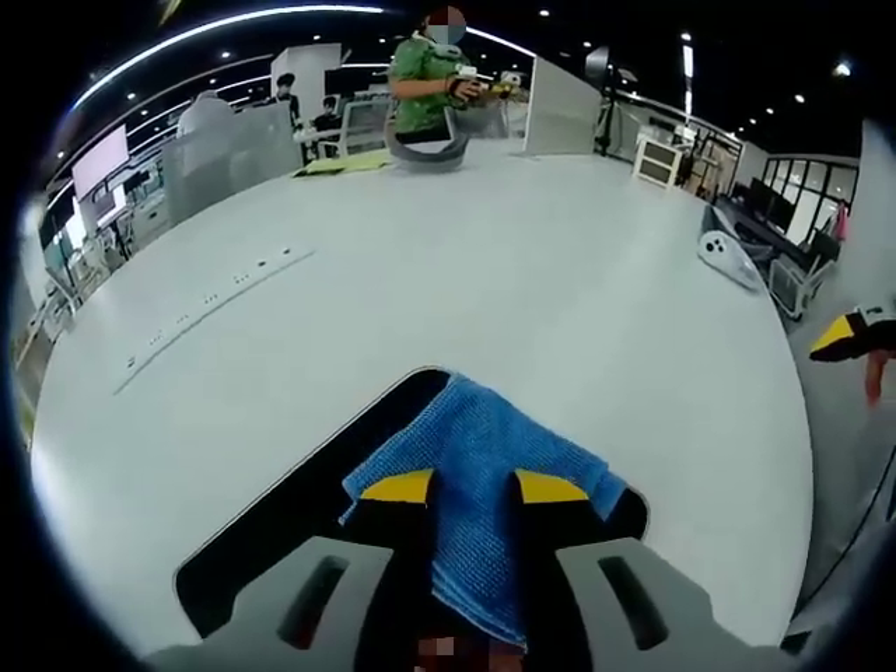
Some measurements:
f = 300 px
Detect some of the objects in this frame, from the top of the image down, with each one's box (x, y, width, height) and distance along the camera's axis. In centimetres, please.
- gray office chair: [319, 99, 72, 59]; 200.5 cm
- yellow-green cloth: [297, 150, 94, 26]; 68.1 cm
- white power strip: [113, 246, 201, 149]; 25.4 cm

